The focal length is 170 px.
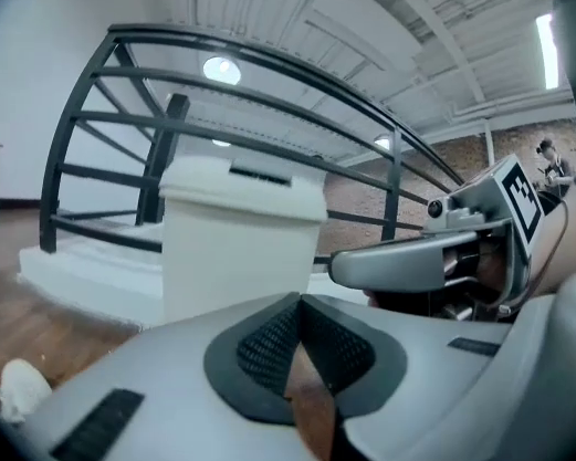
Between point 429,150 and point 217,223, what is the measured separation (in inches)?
56.66

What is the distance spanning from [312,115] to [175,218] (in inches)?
25.31

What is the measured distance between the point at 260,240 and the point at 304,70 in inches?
29.85

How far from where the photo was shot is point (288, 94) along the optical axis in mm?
3146

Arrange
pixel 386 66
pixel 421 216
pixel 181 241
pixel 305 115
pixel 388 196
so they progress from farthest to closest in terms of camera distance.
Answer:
pixel 421 216, pixel 386 66, pixel 388 196, pixel 305 115, pixel 181 241

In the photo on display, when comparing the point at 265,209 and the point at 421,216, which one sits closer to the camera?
the point at 265,209

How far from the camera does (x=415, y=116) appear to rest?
8.872 ft

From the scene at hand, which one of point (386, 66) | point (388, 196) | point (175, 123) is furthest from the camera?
point (386, 66)

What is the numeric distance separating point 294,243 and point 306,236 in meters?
0.019

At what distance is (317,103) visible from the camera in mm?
3268

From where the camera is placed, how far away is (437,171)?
9.074 ft

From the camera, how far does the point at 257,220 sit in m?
0.184

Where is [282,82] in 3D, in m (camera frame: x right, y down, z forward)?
(-0.169, -3.157, 2.777)

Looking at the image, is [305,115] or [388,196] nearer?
[305,115]

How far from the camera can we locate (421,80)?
63.44 inches

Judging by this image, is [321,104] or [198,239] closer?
[198,239]

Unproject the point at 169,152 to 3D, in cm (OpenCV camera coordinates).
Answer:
(-110.3, -68.6, 126.8)

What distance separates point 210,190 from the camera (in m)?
0.158

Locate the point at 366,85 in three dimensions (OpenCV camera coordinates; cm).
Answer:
(155.1, -286.7, 238.8)

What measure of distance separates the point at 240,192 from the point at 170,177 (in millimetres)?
81

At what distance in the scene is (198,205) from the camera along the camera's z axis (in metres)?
0.164

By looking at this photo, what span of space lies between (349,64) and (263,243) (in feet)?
11.921

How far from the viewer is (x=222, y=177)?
16.3 centimetres
